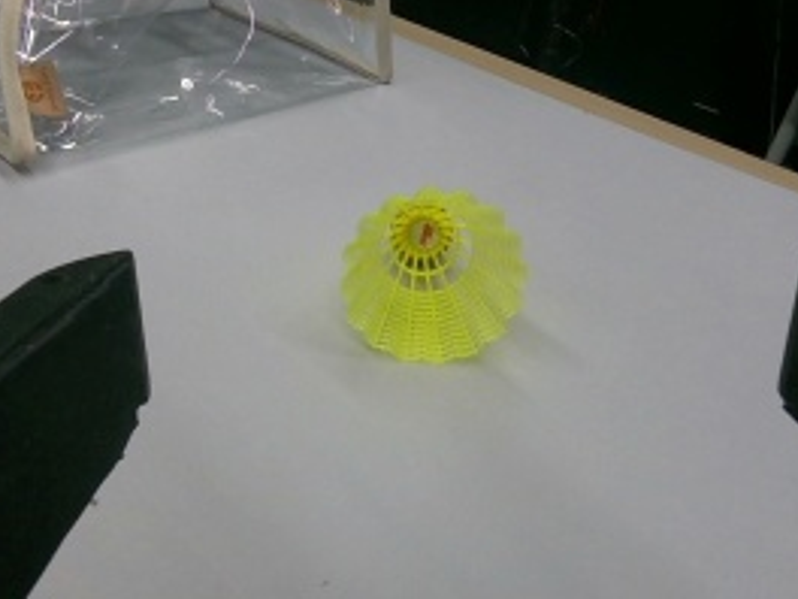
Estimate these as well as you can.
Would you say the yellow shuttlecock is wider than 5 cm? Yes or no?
yes
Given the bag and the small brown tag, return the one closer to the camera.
The closer one is the small brown tag.
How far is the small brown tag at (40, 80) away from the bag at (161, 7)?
The distance is about 12.4 cm.
